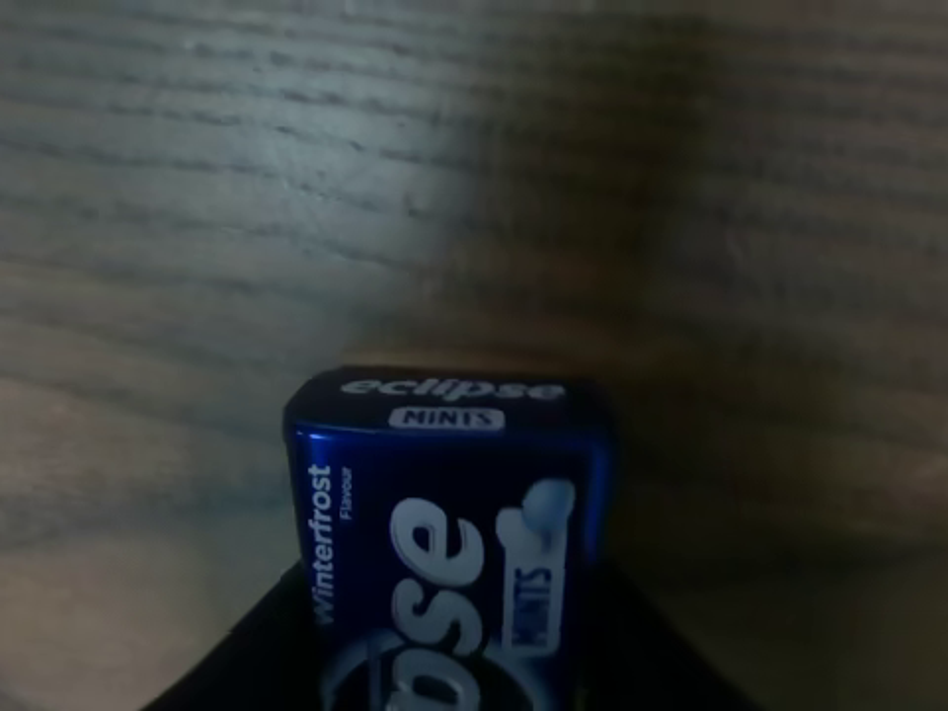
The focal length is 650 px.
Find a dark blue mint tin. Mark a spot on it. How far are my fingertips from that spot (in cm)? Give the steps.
Where the fingertips would meet: pixel (468, 560), depth ≈ 9.9 cm
Dark blue mint tin: pixel (451, 463), depth ≈ 6.7 cm
Forward = object depth − fingertip depth = 6.7 − 9.9 = -3.2 cm
Right of the fingertips ≈ -0.2 cm
Down from the fingertips ≈ -2.0 cm
Straight-line distance = √(forward² + right² + down²) = √((-3.2)² + (-0.2)² + (-2.0)²) = 3.8 cm
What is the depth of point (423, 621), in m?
0.07
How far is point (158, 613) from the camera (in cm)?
10.8
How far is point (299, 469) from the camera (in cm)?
6.9
